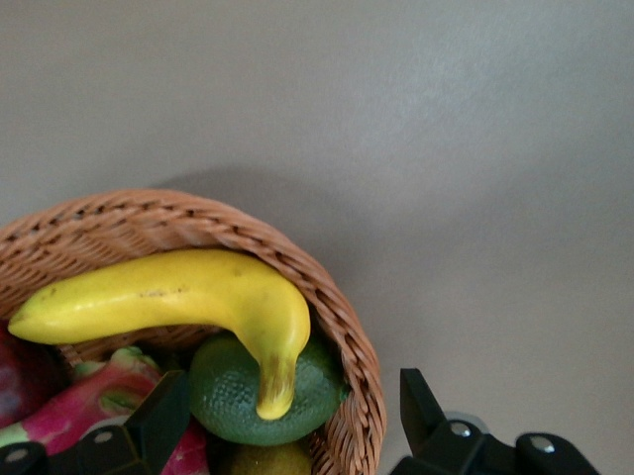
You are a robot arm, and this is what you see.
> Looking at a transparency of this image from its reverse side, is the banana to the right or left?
right
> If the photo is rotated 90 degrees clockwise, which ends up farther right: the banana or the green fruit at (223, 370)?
the banana
